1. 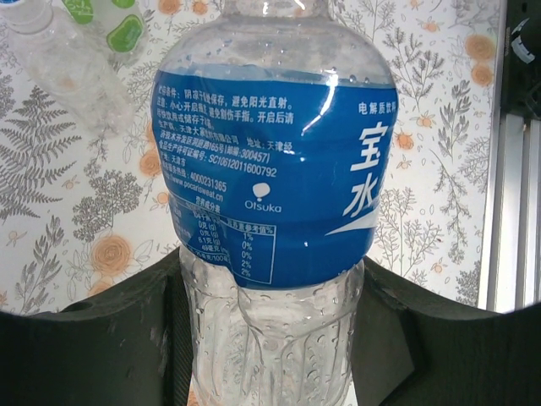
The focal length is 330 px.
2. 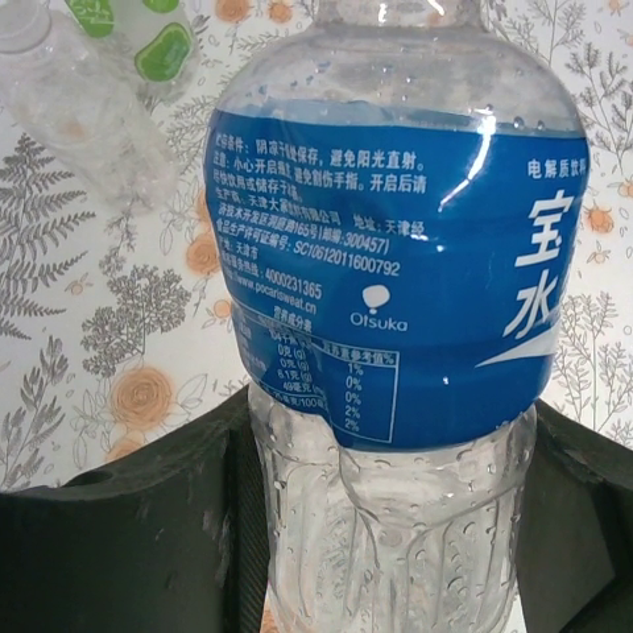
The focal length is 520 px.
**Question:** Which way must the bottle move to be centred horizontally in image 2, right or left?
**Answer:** right

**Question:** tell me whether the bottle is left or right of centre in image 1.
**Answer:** left

